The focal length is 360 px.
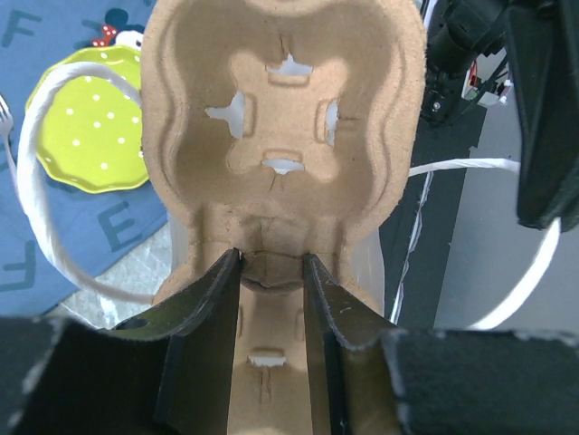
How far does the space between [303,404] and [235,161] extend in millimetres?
125

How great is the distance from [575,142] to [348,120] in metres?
0.073

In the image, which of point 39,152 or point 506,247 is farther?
point 506,247

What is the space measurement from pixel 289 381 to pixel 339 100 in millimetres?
138

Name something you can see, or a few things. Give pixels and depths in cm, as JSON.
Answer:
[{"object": "brown pulp cup carrier", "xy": [280, 136], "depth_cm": 15.8}, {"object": "yellow-green dotted plate", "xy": [90, 127], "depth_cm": 44.7}]

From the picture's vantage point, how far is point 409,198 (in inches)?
18.77

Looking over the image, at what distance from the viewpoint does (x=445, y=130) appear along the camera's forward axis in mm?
499

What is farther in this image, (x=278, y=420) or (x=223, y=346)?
(x=278, y=420)

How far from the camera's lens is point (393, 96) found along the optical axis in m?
0.117

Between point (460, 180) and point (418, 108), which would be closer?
point (418, 108)

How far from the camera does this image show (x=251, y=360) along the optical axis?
182mm

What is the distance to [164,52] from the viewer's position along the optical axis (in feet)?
0.383

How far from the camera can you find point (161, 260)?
43.5 centimetres

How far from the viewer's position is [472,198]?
485mm

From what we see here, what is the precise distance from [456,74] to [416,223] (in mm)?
224

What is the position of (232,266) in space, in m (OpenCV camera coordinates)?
(-0.020, 0.017, 0.126)

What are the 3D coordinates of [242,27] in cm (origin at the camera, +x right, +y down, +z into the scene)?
(-1.7, -7.1, 12.9)

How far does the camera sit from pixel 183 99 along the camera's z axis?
12.6 centimetres
